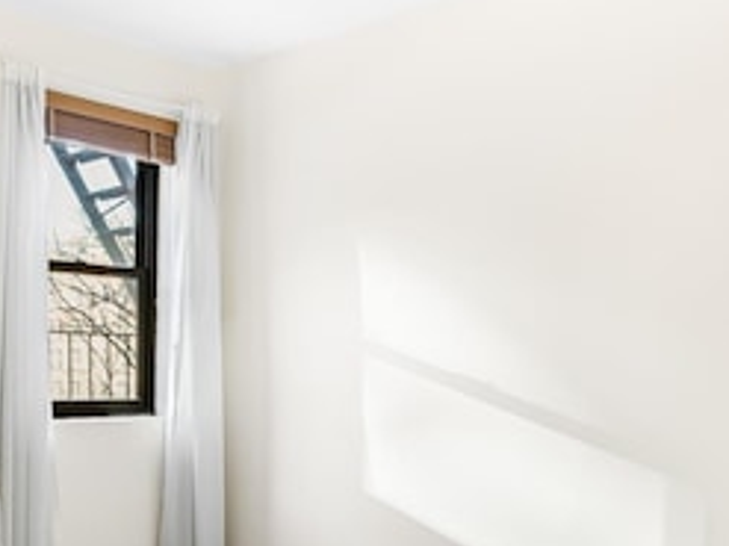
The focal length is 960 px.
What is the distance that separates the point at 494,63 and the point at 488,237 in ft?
2.49

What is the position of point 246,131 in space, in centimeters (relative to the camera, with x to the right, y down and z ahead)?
(-67, -77, 543)

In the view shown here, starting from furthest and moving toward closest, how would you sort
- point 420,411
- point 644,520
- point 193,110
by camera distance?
1. point 193,110
2. point 420,411
3. point 644,520

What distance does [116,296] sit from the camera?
5.16 metres

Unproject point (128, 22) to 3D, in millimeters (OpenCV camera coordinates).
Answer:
(-1172, -1217, 4819)

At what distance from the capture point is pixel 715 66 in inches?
147

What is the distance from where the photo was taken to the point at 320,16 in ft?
15.7

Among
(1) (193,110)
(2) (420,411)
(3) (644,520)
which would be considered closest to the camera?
(3) (644,520)

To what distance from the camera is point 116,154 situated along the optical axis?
199 inches

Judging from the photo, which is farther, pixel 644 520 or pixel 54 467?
pixel 54 467

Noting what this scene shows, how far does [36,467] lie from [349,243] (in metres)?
1.88

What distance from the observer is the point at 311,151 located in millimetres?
5113

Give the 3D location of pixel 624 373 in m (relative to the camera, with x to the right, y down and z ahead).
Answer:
(1.01, 0.40, 3.81)

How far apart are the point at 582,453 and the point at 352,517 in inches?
53.8

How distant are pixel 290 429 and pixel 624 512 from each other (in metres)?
1.95

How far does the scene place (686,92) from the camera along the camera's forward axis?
3788 millimetres

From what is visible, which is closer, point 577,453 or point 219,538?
point 577,453

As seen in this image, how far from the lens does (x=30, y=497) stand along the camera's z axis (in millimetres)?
4343

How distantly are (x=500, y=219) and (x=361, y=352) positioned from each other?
3.25ft

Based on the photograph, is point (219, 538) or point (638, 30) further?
point (219, 538)

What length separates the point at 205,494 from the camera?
16.7 feet

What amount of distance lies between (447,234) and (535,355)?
73 cm

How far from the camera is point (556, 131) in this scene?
4153 mm
